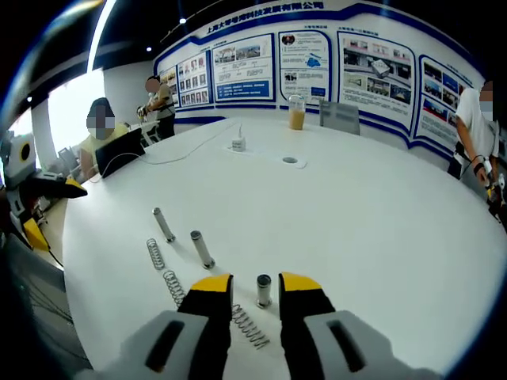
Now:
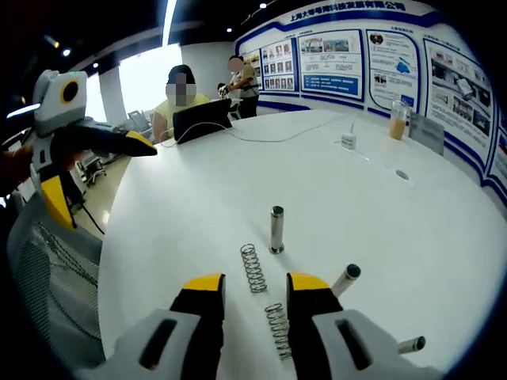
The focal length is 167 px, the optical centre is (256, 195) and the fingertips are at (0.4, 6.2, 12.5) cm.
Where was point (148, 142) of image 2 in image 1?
[81, 185]
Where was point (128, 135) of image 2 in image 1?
[67, 182]
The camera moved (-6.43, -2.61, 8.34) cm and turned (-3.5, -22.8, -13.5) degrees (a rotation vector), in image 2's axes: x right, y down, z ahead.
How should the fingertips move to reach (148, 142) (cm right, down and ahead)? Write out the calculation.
In image 1: (81, 185)
Lens distortion: too large to triangulate
Depth ≈ 16.0 cm
Right of the camera ≈ -12.8 cm
Down from the camera ≈ -6.4 cm
From the fingertips = (right, down, depth) − fingertips = (-12.8, -6.4, 16.0) − (0.4, 6.2, 12.5) = (-13.2, -12.6, 3.5) cm
Between the fingers? no
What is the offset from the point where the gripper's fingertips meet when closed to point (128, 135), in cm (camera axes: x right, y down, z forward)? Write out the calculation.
In image 1: (67, 182)
Lens distortion: too large to triangulate
Depth ≈ 14.0 cm
Right of the camera ≈ -14.6 cm
Down from the camera ≈ -6.9 cm
From the fingertips = (right, down, depth) − fingertips = (-14.6, -6.9, 14.0) − (0.4, 6.2, 12.5) = (-15.0, -13.1, 1.5) cm
Between the fingers? no
